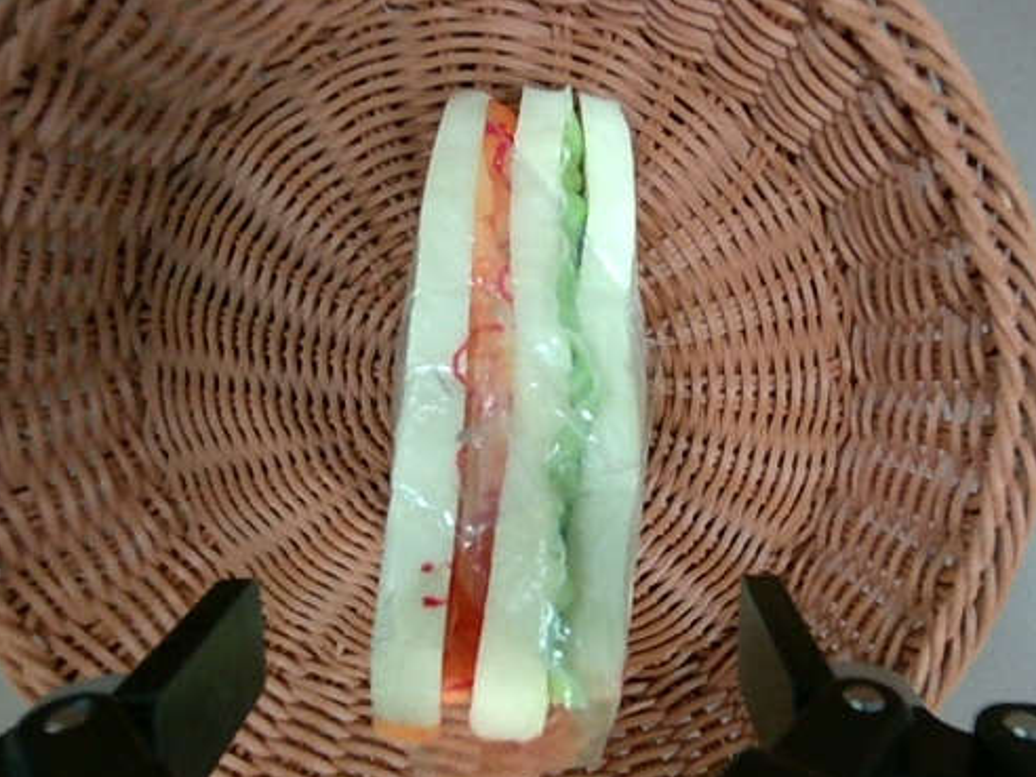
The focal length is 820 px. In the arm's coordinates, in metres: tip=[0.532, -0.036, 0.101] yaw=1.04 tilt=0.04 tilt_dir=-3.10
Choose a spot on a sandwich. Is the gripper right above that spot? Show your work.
Sandwich: pixel (512, 445)
Where the gripper would land: (551, 588)
Offset right in the picture ≈ -0.007 m
Offset up in the picture ≈ 0.031 m
Picture right, in the arm's axes = (cos(yaw), sin(yaw)) = (cos(1.04), sin(1.04)) = (0.506, 0.862)
Picture up, in the arm's axes = (-sin(yaw), cos(yaw)) = (-0.862, 0.506)
Move = offset right × picture right + offset up × picture up = -0.007 × (0.506, 0.862) + 0.031 × (-0.862, 0.506) = (-0.030, 0.010) m
Target = tip + move = (0.532, -0.036) + (-0.030, 0.010) = (0.502, -0.026) m
Distance to move = √((-0.030)² + 0.010²) = 0.032 m
Lined up (within 0.02 m)? 0.032 ≥ 0.02, so no
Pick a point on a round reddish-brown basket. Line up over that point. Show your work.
Round reddish-brown basket: pixel (186, 232)
Where the gripper would land: (551, 588)
Offset right in the picture ≈ -0.115 m
Offset up in the picture ≈ 0.071 m
Picture right, in the arm's axes = (cos(yaw), sin(yaw)) = (cos(1.04), sin(1.04)) = (0.506, 0.862)
Picture up, in the arm's axes = (-sin(yaw), cos(yaw)) = (-0.862, 0.506)
Move = offset right × picture right + offset up × picture up = -0.115 × (0.506, 0.862) + 0.071 × (-0.862, 0.506) = (-0.119, -0.063) m
Target = tip + move = (0.532, -0.036) + (-0.119, -0.063) = (0.413, -0.099) m
Distance to move = √((-0.119)² + (-0.063)²) = 0.135 m
Lined up already (within 0.02 m)? 0.135 ≥ 0.02, so no
